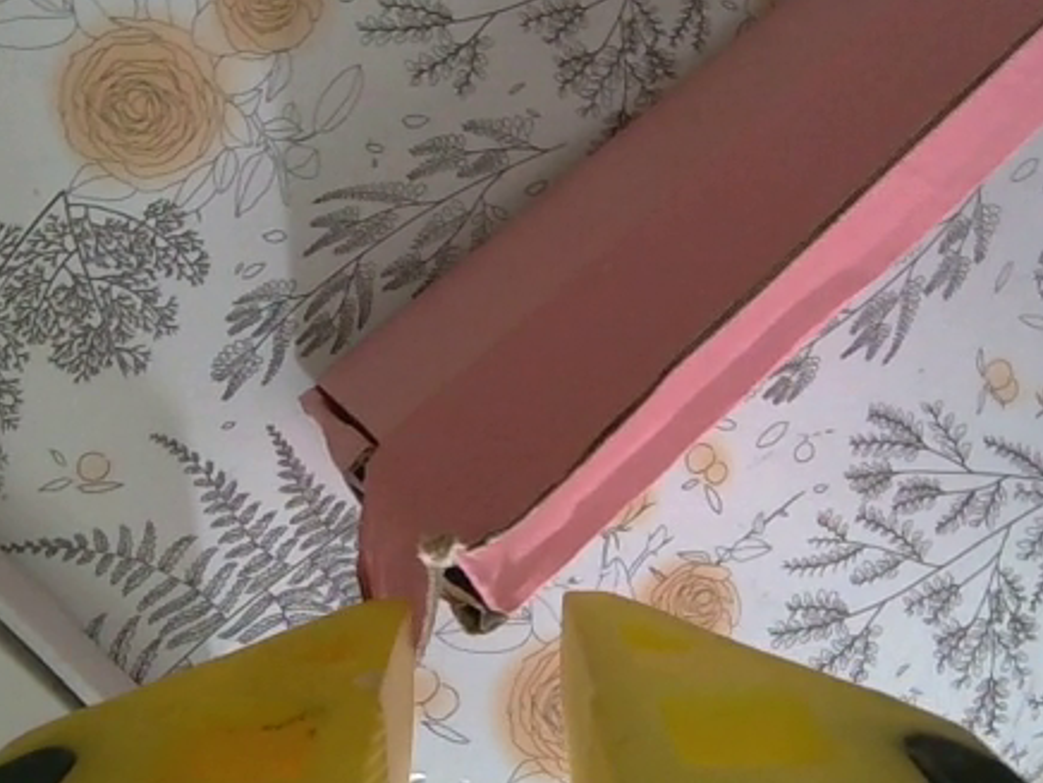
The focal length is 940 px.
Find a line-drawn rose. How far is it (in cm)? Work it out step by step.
Pixel: (142, 106)
Edge pixels: (87, 48), (199, 160)
Size in the image = √((199 - 87)² + (160 - 48)²) = 158 px
True size ≈ 3.9 cm
Distance from the camera = focal length · true size / size in the image = 940 · 3.9 / 158 = 23.2 cm
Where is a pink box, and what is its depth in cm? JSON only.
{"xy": [998, 17], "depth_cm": 12.8}
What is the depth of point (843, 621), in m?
0.27
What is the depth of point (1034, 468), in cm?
28.4
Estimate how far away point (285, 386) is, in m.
0.24
